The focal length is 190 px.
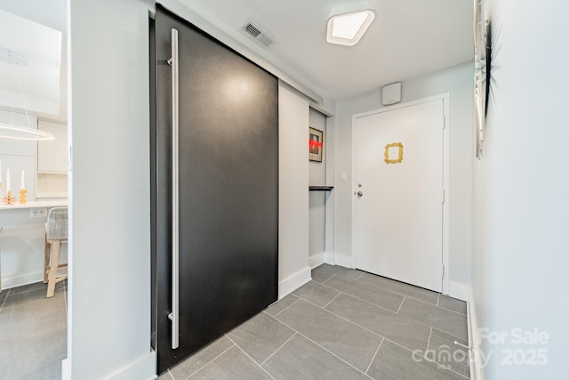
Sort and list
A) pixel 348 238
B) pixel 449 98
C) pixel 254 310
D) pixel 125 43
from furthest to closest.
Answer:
pixel 348 238 > pixel 449 98 > pixel 254 310 > pixel 125 43

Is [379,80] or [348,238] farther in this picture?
[348,238]

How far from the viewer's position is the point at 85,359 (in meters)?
0.97

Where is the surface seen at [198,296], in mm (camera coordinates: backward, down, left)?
(-1307, 716, 576)

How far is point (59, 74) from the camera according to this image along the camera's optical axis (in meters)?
2.09

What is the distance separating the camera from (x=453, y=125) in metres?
2.02

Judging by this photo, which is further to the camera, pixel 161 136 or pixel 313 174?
pixel 313 174

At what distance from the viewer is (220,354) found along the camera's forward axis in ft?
4.29

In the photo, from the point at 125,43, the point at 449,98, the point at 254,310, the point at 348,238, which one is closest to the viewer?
the point at 125,43

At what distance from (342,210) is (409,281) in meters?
1.12

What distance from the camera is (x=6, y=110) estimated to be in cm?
254

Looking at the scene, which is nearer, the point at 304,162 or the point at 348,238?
the point at 304,162

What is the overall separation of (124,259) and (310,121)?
239cm

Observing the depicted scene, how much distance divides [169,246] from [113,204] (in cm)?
37

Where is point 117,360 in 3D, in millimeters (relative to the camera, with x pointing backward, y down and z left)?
(-1055, 925, 904)

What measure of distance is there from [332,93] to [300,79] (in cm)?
59

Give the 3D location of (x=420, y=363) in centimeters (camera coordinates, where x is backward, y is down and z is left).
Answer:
(-125, 111, -87)

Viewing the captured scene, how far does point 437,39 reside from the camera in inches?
64.1

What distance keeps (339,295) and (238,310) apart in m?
1.06

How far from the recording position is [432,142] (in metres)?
2.13

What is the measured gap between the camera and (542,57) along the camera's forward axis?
0.32 m

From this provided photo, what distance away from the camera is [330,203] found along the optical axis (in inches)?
114

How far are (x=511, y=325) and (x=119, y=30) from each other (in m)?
1.98
